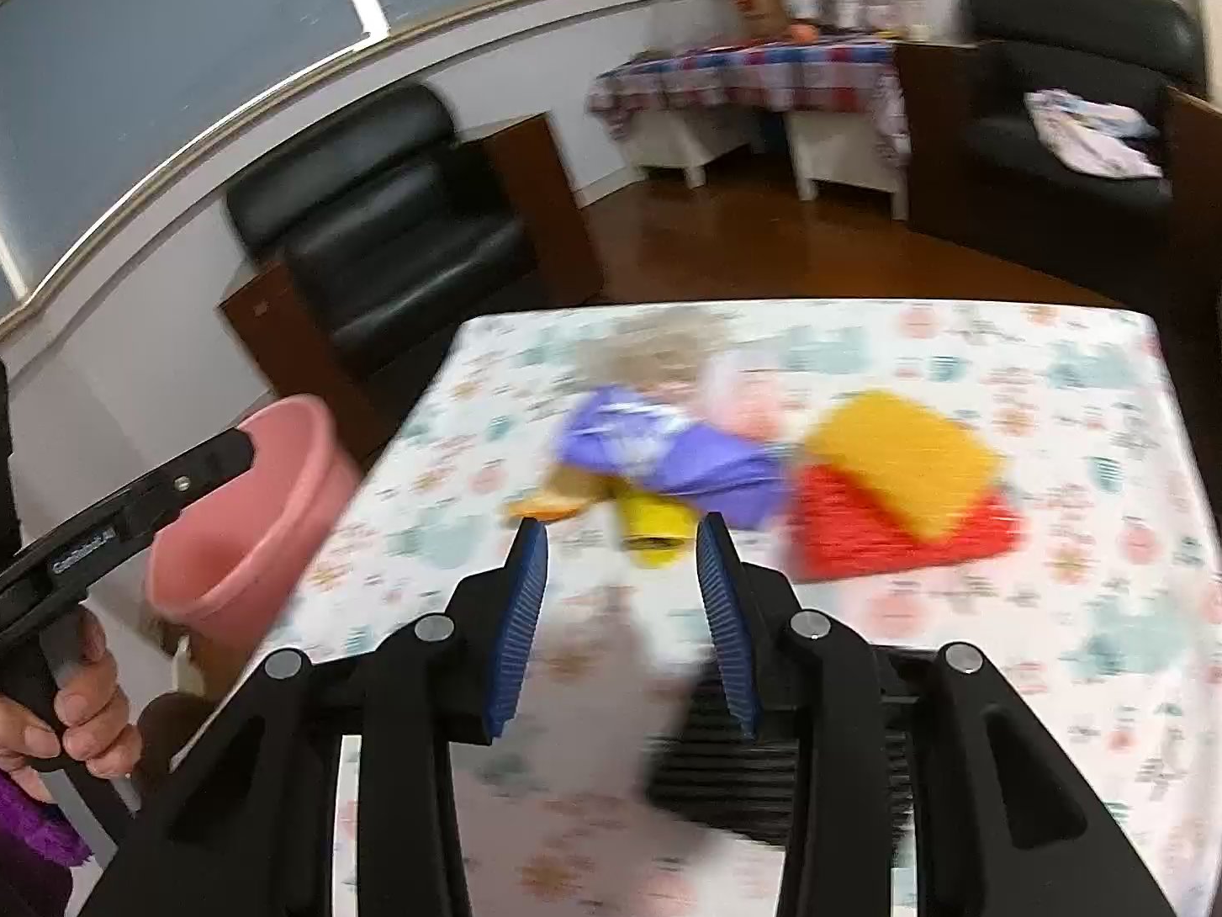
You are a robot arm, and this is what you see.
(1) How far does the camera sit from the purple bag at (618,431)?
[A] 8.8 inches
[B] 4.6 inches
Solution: A
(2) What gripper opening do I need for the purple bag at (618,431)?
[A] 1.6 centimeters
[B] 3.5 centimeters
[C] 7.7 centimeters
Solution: B
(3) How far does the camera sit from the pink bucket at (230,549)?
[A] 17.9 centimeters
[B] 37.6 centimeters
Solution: B
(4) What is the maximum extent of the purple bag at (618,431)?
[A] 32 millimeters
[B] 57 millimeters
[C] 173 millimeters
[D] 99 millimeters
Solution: D
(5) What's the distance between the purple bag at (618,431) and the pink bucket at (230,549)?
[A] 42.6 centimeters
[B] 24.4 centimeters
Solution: A
